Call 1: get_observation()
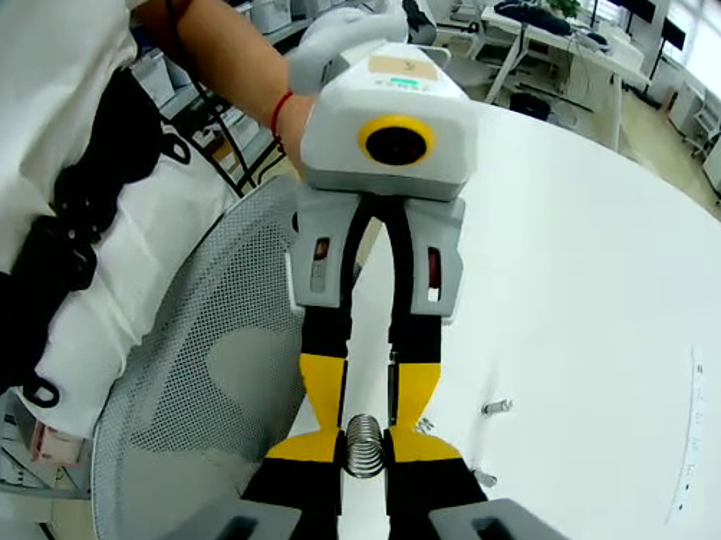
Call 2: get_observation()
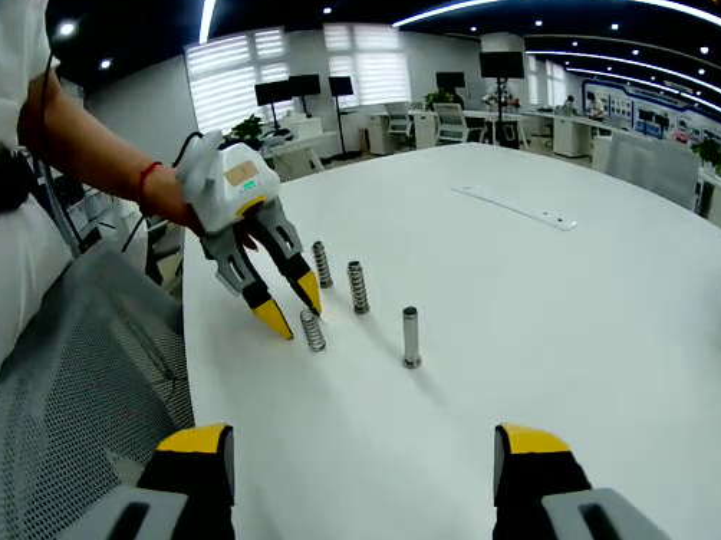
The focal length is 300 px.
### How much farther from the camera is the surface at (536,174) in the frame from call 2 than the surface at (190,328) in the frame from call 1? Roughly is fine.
476 mm

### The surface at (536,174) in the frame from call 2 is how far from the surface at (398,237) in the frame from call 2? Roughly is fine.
563 mm

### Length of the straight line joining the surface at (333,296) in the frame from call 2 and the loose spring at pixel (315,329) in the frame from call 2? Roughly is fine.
85 mm

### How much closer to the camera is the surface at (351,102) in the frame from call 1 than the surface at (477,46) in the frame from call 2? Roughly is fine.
5149 mm

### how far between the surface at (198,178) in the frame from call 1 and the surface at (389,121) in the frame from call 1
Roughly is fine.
208 mm

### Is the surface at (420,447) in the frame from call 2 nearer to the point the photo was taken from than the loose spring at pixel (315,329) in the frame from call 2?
yes

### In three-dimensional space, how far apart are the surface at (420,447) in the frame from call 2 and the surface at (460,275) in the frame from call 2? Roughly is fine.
228 mm

